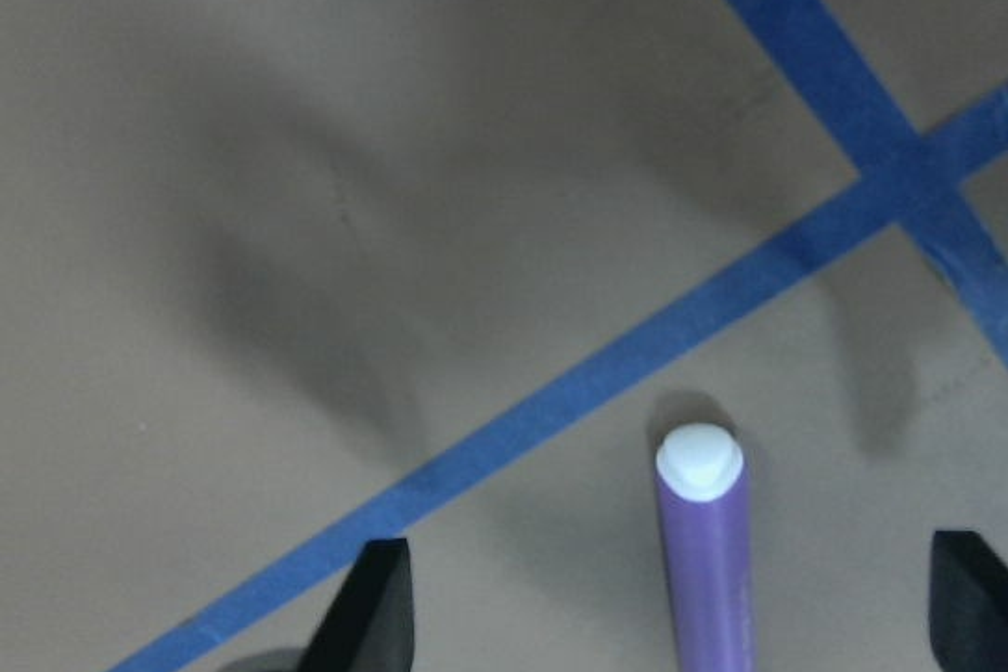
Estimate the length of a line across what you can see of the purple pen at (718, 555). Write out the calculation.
True span: about 1.5 cm
Edges: (667, 557), (748, 554)
Span in pixels = sqrt((748 - 667)^2 + (557 - 554)^2) = 81 px
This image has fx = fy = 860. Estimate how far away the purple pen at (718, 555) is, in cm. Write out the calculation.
Distance from the camera = focal length * true span / span in pixels = 860 * 1.5 / 81 = 15.9 cm
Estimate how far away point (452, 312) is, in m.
0.144
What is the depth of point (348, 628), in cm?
11.6
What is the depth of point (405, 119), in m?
0.127
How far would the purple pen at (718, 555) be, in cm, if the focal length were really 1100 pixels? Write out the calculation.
Distance from the camera = focal length * true span / span in pixels = 1100 * 1.5 / 81 = 20.4 cm
